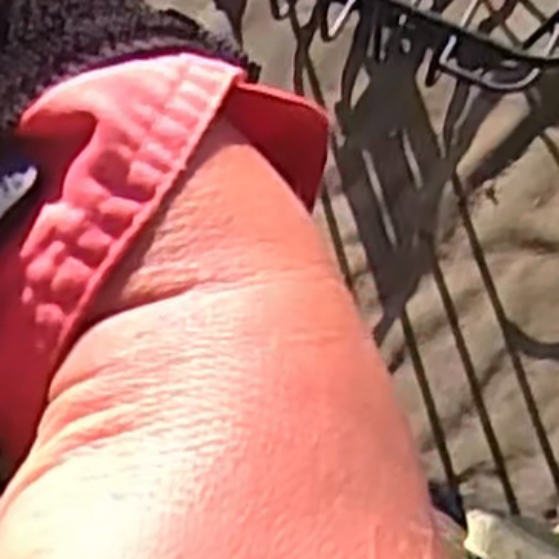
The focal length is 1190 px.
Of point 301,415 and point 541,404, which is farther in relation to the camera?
point 541,404

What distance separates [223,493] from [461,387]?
22.27 inches

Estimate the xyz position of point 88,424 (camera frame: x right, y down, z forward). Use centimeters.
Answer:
(-2.4, 1.8, 15.1)

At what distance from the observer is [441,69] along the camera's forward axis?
0.729 m

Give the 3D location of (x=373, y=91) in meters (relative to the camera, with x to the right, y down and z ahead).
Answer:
(0.059, -0.118, 0.746)

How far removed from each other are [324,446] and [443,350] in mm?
562

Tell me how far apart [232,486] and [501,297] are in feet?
1.936

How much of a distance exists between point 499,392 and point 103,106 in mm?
555

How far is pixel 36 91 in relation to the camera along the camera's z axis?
16.9 cm

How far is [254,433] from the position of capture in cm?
14.6

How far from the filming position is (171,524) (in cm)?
13.7

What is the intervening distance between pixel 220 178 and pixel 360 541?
0.186 feet

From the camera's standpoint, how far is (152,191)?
0.539 ft

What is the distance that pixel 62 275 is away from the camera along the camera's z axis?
0.530 feet

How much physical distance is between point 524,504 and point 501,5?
31.9cm

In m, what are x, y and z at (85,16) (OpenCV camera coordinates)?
(-0.029, -0.040, 0.179)

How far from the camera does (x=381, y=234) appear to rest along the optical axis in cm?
73.4

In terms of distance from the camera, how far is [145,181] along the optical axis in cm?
16.4

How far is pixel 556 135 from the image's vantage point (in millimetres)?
742
